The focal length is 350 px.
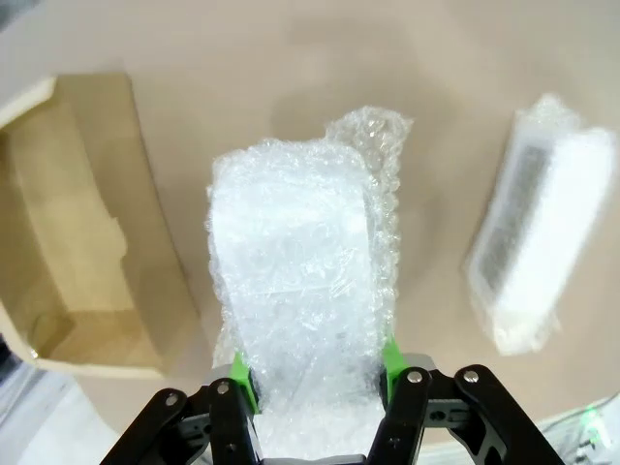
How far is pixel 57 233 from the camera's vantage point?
0.308 m

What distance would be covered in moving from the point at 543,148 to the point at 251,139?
0.700 feet

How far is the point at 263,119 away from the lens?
0.256 meters

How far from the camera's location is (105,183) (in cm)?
21.6

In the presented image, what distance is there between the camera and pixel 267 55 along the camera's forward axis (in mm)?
236

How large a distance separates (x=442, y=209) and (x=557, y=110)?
13.2cm

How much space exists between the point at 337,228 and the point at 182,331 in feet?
0.834

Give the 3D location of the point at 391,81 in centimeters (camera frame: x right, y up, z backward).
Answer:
(5.8, 11.5, -23.7)

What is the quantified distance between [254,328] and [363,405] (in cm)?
5.3

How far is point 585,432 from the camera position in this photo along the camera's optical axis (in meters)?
0.545

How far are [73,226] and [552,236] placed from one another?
0.419 m

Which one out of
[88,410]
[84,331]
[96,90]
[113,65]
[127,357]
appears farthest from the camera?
[88,410]

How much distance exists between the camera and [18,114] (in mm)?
177

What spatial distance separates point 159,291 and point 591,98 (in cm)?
40.9

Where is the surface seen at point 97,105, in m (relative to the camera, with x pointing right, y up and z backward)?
(-0.155, 0.096, -0.208)

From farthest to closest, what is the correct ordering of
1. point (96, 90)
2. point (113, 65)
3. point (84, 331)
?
point (84, 331) > point (113, 65) > point (96, 90)

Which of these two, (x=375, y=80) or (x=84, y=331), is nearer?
(x=375, y=80)

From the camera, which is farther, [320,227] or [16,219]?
[16,219]

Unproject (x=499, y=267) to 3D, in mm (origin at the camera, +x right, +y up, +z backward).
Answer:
(134, -21, -227)

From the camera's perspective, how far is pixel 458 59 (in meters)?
0.224

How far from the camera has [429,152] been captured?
25.6cm

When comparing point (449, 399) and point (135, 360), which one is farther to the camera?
point (135, 360)

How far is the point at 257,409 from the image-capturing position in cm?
11.9
